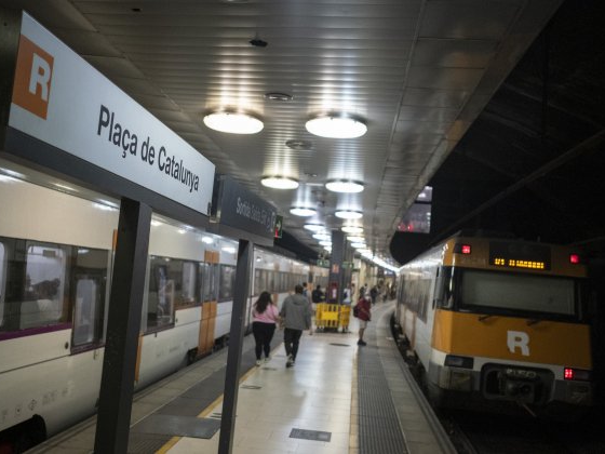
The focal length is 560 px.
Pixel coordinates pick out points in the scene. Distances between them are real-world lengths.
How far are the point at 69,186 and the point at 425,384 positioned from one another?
7.62 metres

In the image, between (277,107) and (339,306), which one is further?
(339,306)

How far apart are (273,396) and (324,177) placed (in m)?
4.90

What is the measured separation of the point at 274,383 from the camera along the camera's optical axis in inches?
366

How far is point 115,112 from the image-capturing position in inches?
86.6

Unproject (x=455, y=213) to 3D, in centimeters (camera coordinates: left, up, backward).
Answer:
(-805, 71, -2958)

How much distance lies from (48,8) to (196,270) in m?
6.30

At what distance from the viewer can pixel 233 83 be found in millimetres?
6208

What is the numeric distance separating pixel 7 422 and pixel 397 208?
12.1 metres

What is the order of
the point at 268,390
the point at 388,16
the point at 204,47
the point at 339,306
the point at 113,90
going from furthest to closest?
1. the point at 339,306
2. the point at 268,390
3. the point at 204,47
4. the point at 388,16
5. the point at 113,90

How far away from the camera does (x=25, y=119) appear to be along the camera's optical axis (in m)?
1.64

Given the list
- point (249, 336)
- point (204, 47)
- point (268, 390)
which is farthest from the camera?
point (249, 336)

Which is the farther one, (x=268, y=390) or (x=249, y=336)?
(x=249, y=336)

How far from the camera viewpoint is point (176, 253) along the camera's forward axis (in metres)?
9.12

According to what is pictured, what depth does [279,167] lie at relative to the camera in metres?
10.9

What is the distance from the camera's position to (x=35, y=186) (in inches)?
194

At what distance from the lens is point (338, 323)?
19663mm

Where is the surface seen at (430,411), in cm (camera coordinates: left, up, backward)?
(-183, -264, -805)

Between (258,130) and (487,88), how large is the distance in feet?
9.91

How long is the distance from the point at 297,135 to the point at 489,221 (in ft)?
57.1

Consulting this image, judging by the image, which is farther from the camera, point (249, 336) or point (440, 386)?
point (249, 336)

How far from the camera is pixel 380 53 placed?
510 centimetres

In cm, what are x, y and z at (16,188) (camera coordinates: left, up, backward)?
(240, 32, -466)
